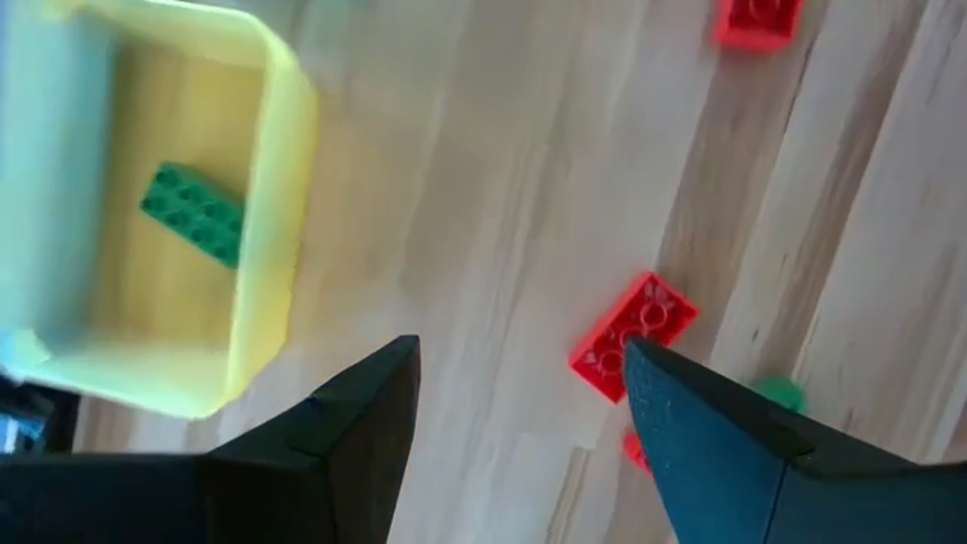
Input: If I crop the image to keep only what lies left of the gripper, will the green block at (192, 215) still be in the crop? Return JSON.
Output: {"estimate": "yes"}
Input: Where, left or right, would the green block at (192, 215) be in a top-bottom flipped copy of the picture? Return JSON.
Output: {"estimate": "left"}
